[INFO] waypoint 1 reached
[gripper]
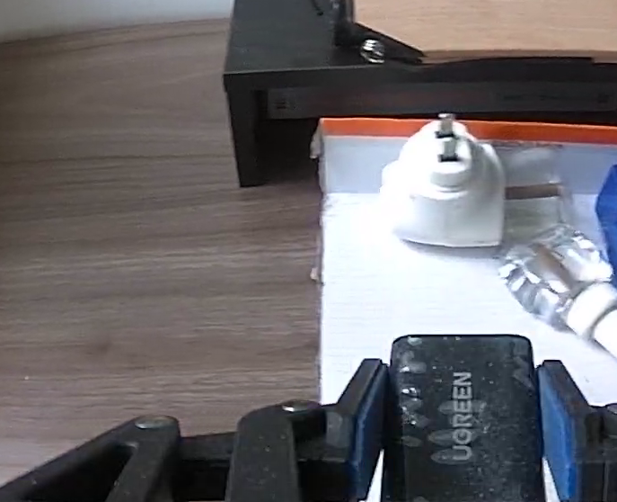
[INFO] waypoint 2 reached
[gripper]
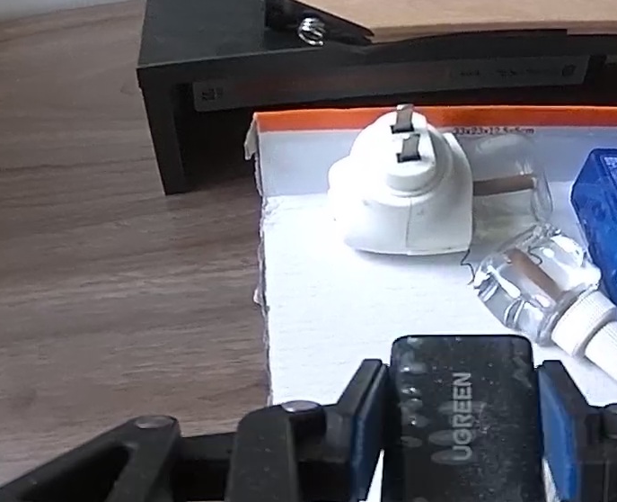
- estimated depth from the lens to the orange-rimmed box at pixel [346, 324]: 27.4 centimeters
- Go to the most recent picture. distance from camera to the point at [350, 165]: 26.2 centimeters
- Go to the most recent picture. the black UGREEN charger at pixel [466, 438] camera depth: 13.0 centimeters
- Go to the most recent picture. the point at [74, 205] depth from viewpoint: 32.4 centimeters
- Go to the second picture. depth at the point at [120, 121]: 36.5 centimeters
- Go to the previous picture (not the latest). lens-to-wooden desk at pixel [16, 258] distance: 35.0 centimeters
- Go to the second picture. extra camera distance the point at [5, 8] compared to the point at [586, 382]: 19.8 centimeters
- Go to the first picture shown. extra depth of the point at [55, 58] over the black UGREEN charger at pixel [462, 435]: 36.1 centimeters
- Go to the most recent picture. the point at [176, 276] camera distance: 29.5 centimeters
